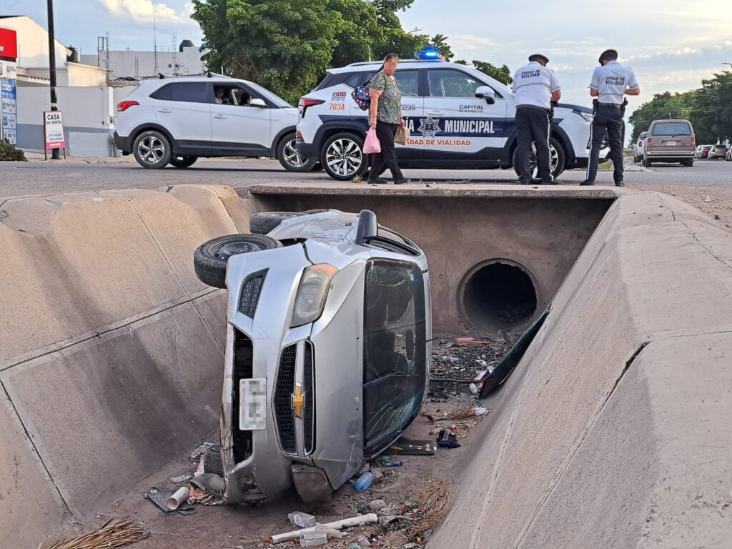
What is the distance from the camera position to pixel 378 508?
535 centimetres

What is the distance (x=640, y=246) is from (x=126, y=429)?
378cm

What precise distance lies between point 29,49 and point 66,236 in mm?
39900

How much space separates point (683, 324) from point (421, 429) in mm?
5054

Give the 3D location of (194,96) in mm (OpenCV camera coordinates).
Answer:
(-3305, -3429, 14773)

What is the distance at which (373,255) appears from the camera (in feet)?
17.7

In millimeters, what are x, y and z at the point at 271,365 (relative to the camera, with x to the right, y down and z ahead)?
(-581, 559, 4695)

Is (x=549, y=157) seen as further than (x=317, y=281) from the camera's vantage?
Yes

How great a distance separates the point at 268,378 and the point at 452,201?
22.2ft

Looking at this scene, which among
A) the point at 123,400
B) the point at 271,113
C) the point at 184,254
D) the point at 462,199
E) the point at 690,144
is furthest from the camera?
the point at 690,144

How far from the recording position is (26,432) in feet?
15.3

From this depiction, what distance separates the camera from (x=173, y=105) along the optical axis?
14.6 meters

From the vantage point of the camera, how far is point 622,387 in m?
2.09

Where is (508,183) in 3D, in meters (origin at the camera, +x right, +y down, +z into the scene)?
(2.31, -1.47, 12.38)

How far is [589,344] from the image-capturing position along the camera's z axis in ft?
9.77

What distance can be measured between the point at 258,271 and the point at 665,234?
2.48m

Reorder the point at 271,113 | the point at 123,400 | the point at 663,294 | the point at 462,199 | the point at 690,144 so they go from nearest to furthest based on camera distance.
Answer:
the point at 663,294
the point at 123,400
the point at 462,199
the point at 271,113
the point at 690,144

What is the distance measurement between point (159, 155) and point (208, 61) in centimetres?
2030

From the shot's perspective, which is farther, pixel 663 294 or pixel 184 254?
pixel 184 254

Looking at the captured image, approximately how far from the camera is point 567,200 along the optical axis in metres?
10.5

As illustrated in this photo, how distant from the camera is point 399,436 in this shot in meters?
6.36

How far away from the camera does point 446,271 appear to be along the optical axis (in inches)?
441

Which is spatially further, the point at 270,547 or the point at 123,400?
the point at 123,400
